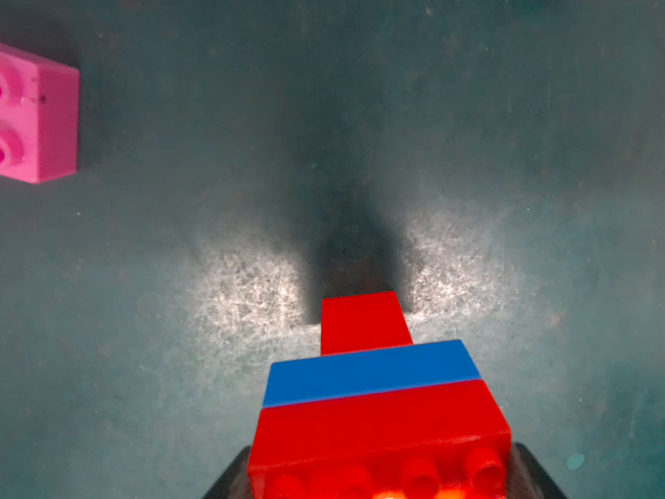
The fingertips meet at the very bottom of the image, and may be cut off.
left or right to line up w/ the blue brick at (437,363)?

right

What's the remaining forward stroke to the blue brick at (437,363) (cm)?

1.7 cm

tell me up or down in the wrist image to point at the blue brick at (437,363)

up

